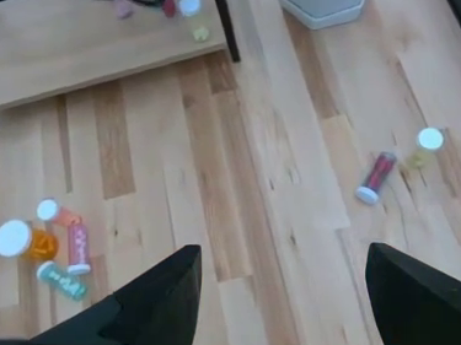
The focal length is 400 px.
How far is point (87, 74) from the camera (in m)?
0.558
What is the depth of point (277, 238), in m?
0.491
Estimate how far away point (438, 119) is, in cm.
50.8
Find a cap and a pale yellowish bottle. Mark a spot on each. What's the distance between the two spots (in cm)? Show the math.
Cap: at (15, 233), depth ≈ 47.2 cm
Pale yellowish bottle: at (430, 135), depth ≈ 43.8 cm
Offset across the image ≈ 49.6 cm
Depth offset = 47.2 - 43.8 = 3.4 cm
Distance = √(offset across the image² + depth offset²) = √(49.6² + 3.4²) = 49.7 cm
